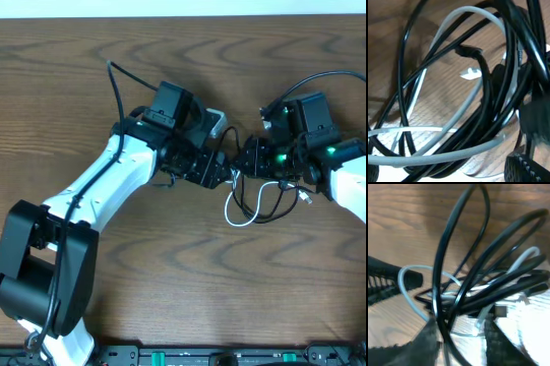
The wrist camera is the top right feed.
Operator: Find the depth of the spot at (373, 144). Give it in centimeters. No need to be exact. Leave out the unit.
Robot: 14
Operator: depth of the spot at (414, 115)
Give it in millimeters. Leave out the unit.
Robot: 169
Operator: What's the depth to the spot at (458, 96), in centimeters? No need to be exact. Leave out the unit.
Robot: 19
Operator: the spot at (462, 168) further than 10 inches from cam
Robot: no
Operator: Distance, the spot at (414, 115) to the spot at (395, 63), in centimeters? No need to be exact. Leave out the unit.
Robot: 4
